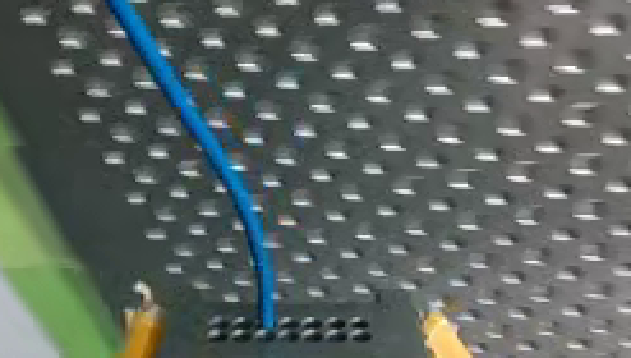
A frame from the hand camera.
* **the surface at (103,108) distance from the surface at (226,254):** 3.2 inches.
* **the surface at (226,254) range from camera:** 12.7 inches.
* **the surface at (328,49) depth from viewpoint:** 10.1 inches.
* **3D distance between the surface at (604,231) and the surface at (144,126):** 6.8 inches.
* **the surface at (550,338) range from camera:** 12.7 inches.
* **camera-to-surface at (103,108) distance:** 11.2 inches.
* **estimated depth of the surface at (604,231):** 11.2 inches.
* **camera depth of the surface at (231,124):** 11.1 inches.
